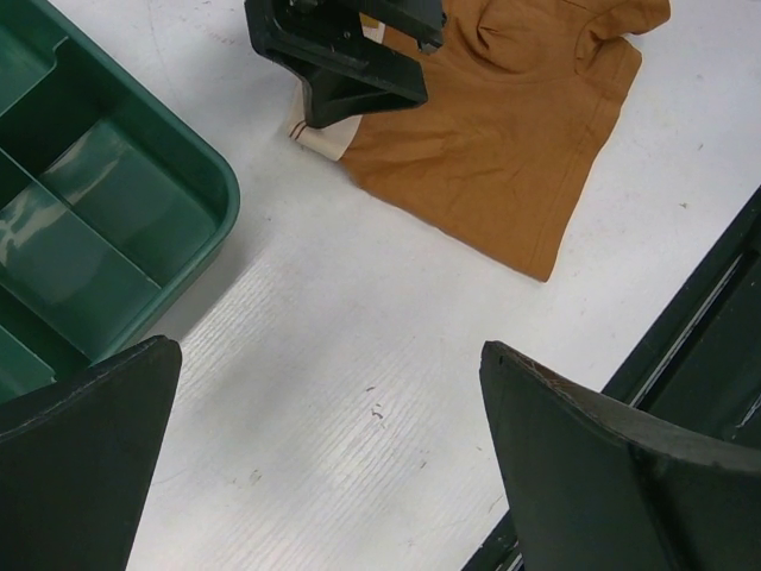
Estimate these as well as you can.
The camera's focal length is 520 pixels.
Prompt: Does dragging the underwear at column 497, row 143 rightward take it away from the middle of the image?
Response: Yes.

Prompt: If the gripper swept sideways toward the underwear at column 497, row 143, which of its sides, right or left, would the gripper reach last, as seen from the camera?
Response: Right.

